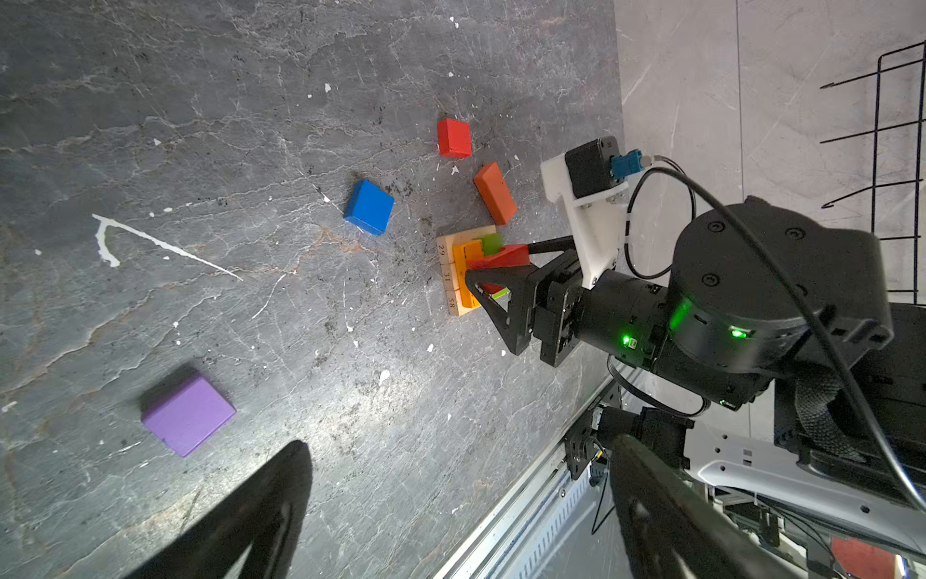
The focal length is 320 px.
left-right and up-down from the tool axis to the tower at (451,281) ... Left: 0.7 centimetres, down: 5.8 centimetres.
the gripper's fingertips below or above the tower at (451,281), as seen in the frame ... Below.
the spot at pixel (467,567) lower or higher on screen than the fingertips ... Lower.
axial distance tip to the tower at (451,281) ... 21.5 centimetres.
